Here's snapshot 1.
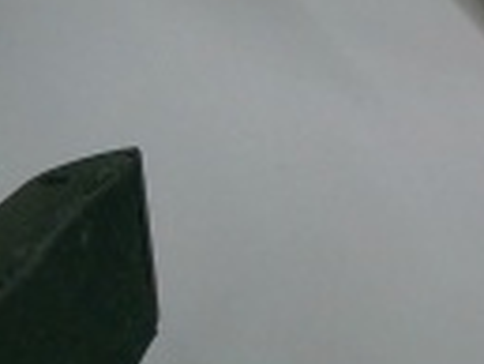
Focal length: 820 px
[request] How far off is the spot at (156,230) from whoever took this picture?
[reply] 179 millimeters
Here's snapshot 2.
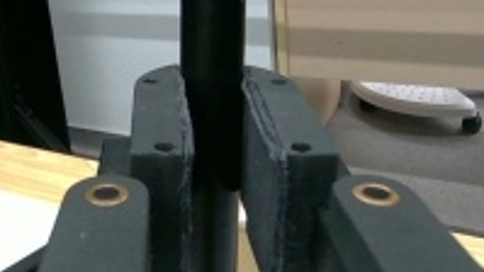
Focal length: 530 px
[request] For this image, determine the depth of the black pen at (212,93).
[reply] 100 millimeters
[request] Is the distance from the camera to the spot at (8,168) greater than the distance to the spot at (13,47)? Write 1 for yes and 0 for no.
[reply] 0
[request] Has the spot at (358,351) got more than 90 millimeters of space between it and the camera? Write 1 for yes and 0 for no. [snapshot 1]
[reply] 1
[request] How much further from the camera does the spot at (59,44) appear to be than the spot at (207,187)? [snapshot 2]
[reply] 1511 millimeters
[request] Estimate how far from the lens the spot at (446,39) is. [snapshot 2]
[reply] 1241 millimeters
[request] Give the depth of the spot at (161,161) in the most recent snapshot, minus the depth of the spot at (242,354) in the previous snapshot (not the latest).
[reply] -91 millimeters
